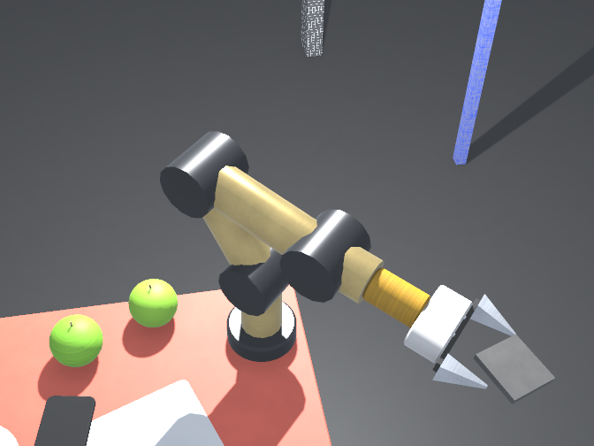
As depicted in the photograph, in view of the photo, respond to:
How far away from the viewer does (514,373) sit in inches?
36.76

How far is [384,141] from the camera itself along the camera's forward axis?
2.94 meters

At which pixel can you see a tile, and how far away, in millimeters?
[514, 368], 939 millimeters

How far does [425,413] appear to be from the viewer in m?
2.10

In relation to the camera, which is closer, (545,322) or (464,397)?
(464,397)

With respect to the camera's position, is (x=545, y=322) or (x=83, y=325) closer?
(x=83, y=325)

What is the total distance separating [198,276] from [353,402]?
65.3 centimetres

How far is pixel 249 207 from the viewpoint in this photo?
101.4 cm

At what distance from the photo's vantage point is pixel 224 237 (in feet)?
3.53

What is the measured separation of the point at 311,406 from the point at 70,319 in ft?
1.28

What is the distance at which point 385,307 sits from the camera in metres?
0.97

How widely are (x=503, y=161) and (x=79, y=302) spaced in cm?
159.8

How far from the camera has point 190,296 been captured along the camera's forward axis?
129.9cm

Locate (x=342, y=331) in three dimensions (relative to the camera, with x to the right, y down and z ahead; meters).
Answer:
(0.136, 0.323, 2.291)

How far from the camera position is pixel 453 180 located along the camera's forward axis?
2.78m

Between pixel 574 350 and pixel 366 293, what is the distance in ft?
4.89

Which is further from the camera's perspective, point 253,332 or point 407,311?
point 253,332

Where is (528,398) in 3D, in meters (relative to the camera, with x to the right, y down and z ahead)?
(0.640, 0.486, 2.136)
